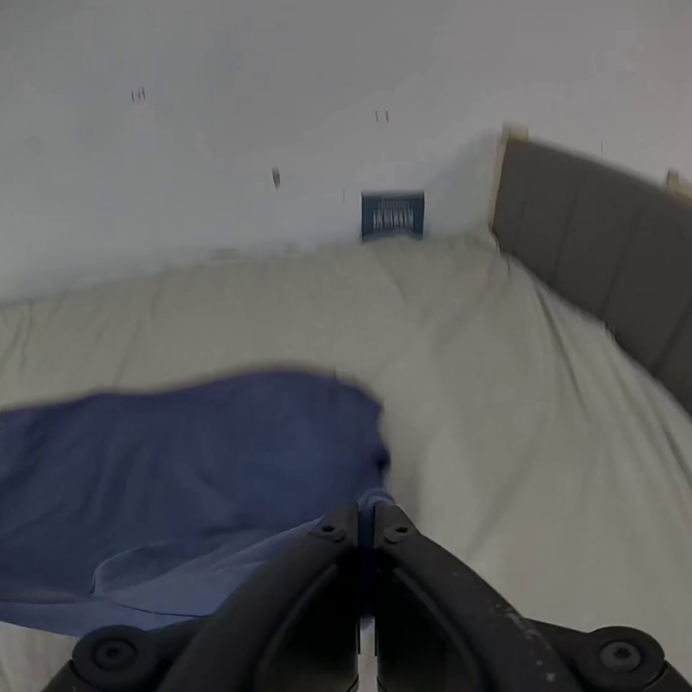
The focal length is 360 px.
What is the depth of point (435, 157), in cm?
84.7
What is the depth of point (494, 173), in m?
0.884
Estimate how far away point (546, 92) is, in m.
0.752
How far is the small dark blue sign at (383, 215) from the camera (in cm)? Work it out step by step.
Real span ≈ 17.4 cm
Edge pixels: (361, 216), (424, 215)
Span in the image = √((424 − 361)² + (216 − 215)²) = 63 px
Distance = focal length × real span ÷ span in the image = 360 × 17.4 ÷ 63 = 99.4 cm
